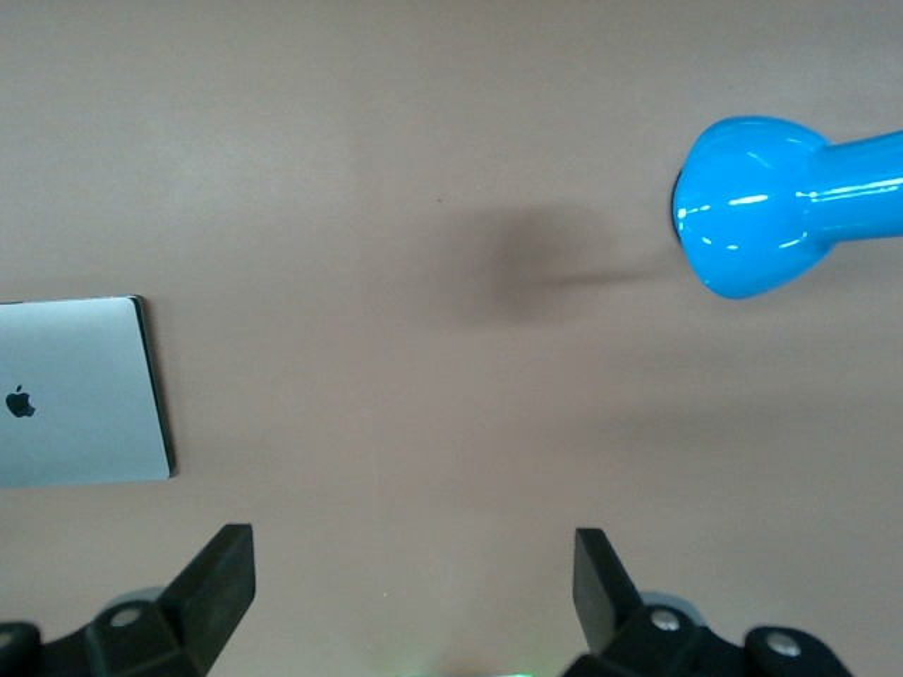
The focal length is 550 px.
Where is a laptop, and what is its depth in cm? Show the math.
Location: (82, 422)
Edges: (78, 300), (87, 483)
Span in the image = sqrt((87 - 78)**2 + (483 - 300)**2) = 183 px
Physical span ~ 21.2 cm
Depth = focal length * physical span / span in the image = 550 * 21.2 / 183 = 63.7 cm
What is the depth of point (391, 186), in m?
0.567
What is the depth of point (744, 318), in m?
0.591
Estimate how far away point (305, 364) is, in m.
0.604
